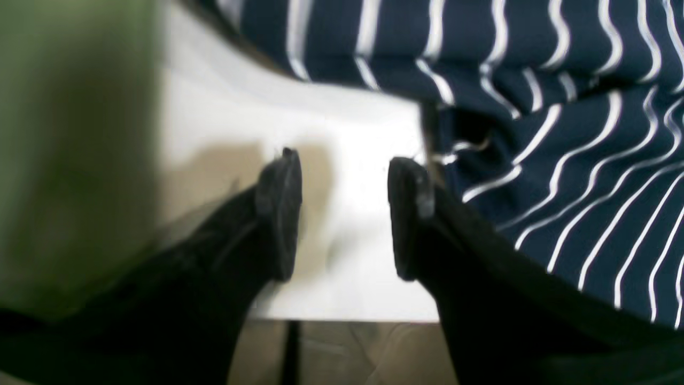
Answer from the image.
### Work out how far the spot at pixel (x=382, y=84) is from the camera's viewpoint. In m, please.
0.148

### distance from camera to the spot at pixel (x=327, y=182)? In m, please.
0.167

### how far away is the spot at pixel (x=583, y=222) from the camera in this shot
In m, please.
0.186

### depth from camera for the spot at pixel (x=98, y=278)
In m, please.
0.152

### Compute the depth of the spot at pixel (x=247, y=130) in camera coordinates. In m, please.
0.156

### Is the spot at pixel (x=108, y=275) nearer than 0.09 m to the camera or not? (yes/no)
No

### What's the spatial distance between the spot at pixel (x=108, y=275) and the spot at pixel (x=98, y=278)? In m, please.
0.005

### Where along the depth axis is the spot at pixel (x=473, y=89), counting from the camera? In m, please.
0.154

